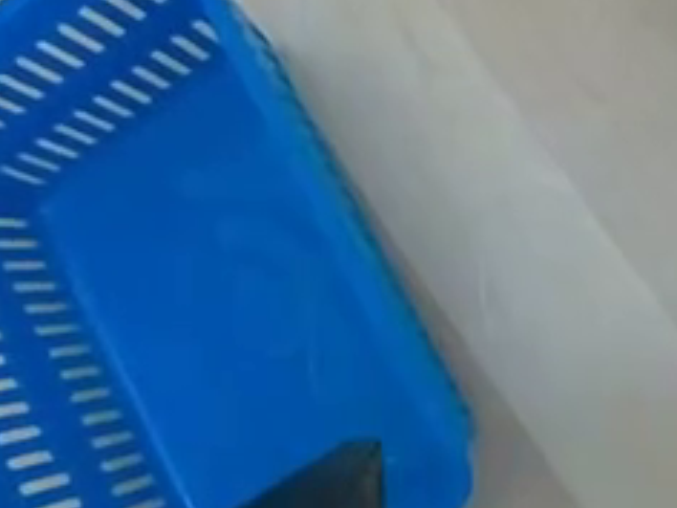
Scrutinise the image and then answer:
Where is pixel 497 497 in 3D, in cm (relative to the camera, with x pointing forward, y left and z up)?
(23.4, -4.1, -6.3)

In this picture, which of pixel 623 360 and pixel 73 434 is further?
pixel 73 434

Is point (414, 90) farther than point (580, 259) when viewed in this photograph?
Yes

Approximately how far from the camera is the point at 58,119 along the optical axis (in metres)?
0.273

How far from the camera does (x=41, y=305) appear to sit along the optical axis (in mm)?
279

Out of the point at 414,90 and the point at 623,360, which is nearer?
the point at 623,360

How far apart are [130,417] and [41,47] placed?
10.1 cm

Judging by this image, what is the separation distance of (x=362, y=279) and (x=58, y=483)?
0.350 feet

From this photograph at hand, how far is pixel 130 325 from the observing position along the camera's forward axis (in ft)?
0.927

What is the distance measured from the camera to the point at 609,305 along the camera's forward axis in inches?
8.88

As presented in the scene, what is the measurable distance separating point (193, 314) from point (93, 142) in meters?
0.057

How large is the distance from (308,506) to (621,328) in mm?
157

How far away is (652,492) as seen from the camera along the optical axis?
217 mm

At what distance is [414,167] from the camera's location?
0.824ft

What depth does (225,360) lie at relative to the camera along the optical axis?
0.269 meters

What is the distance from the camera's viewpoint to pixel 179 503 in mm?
269

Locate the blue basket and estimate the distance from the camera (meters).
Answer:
[119, 271], 0.285 meters

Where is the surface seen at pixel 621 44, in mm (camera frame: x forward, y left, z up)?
(230, -71, 53)
